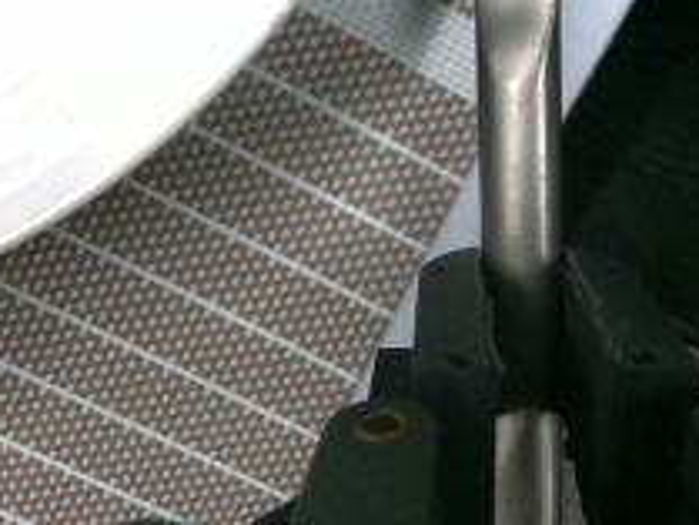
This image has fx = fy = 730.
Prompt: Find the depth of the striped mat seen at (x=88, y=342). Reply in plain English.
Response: Looks like 0.129 m.

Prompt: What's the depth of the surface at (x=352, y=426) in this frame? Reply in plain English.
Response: Roughly 0.070 m from the viewpoint.

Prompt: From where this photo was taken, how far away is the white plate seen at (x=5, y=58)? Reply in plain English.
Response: It's roughly 0.093 m from the lens.

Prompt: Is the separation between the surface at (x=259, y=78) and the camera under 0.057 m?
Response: no

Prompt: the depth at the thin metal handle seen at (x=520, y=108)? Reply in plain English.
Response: Approximately 0.090 m.

